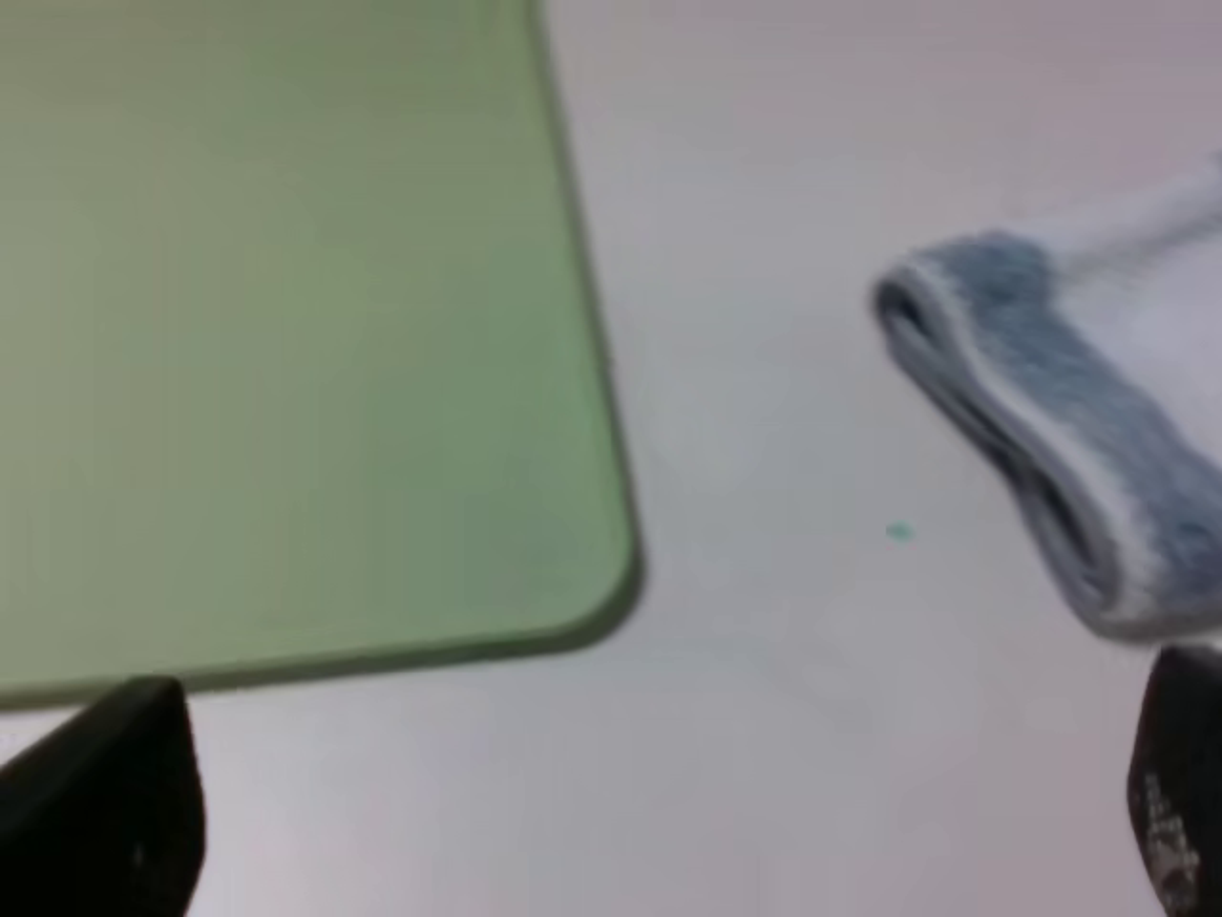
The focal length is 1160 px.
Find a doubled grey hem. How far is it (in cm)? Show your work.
Pixel: (1066, 524)
Endpoints: (885, 277), (1141, 636)
Apparent size = sqrt((1141 - 885)**2 + (636 - 277)**2) = 441 px
True size ~ 15.4 cm
Distance = focal length * true size / apparent size = 1160 * 15.4 / 441 = 40.5 cm
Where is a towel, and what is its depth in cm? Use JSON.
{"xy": [1062, 335], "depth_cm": 43.0}
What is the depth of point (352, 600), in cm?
39.2
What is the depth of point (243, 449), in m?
0.43
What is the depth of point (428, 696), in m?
0.38
